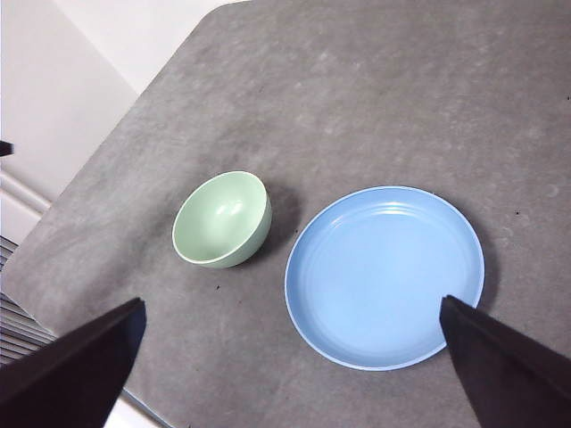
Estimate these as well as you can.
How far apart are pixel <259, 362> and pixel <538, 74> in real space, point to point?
Roughly 46.3cm
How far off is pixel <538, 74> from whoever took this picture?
Roughly 48.0cm
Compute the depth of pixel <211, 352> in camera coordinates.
Roughly 45.4cm
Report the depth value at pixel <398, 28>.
Roughly 63.7cm
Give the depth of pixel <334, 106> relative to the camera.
Roughly 59.9cm
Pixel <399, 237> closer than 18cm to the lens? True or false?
False
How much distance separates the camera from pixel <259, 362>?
Roughly 42.5cm
